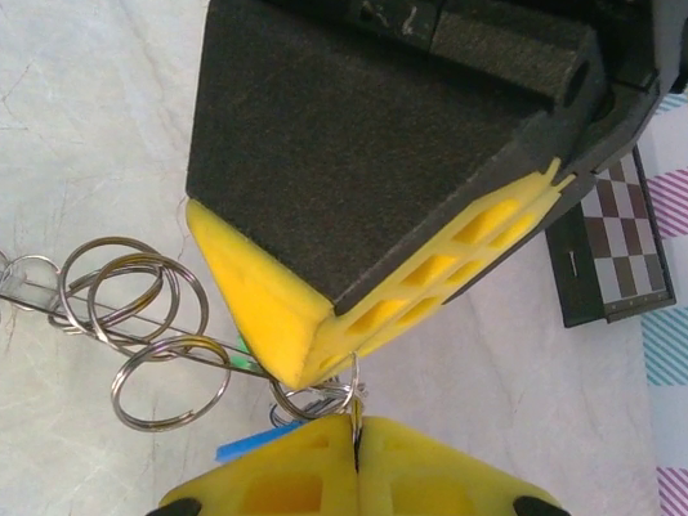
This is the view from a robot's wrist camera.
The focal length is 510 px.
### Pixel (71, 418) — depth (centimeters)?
It's 20.8 cm away.

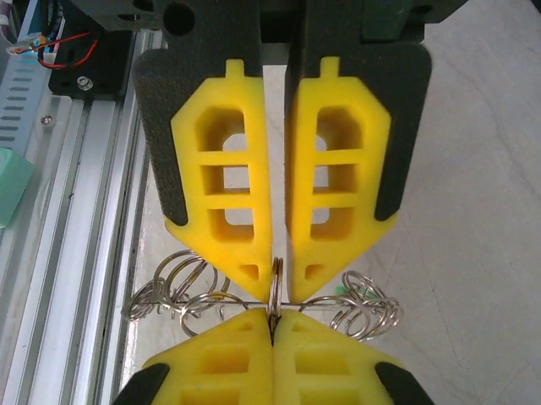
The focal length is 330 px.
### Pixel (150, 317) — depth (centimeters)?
It's 26.1 cm away.

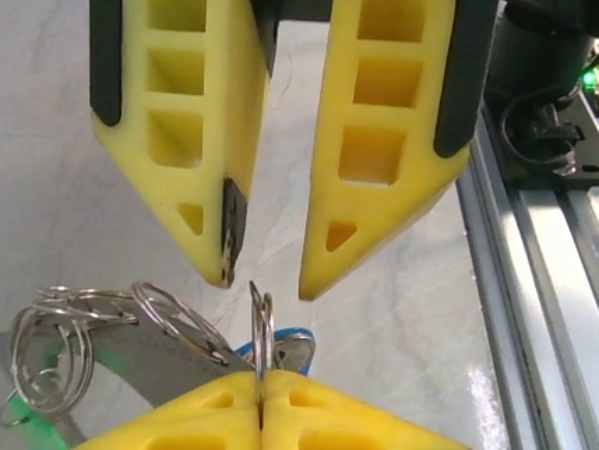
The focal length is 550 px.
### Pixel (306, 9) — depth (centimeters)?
It's 14.1 cm away.

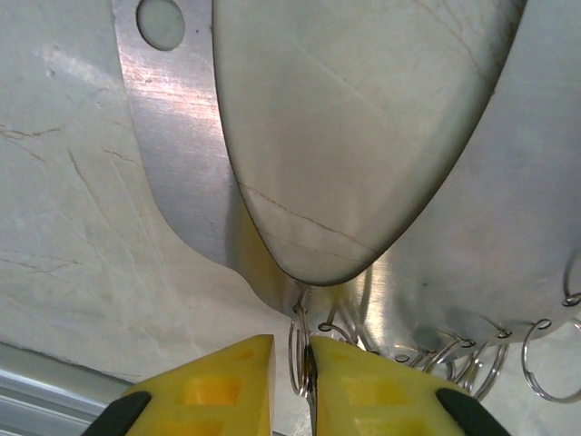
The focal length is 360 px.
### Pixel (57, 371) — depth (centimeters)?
It's 12.9 cm away.

